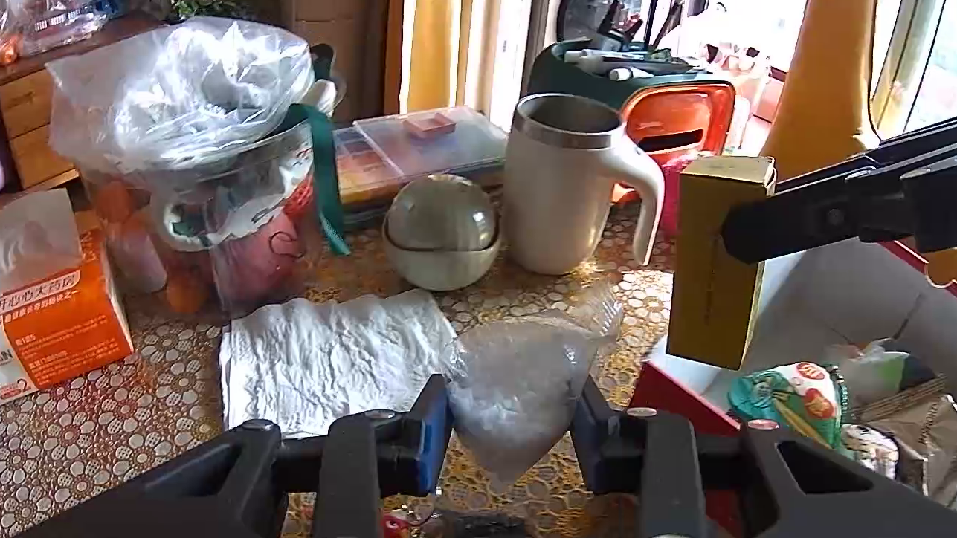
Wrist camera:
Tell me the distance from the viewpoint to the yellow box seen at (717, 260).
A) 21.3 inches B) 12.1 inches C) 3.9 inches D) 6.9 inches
D
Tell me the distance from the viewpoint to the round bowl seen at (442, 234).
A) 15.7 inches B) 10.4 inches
A
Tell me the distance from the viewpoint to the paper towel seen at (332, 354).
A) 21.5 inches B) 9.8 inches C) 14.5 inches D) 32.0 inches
C
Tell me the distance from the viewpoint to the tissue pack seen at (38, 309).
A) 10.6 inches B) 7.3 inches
A
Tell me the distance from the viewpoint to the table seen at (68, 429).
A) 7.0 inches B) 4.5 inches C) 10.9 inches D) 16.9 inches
C
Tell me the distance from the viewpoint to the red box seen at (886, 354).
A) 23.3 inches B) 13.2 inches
B
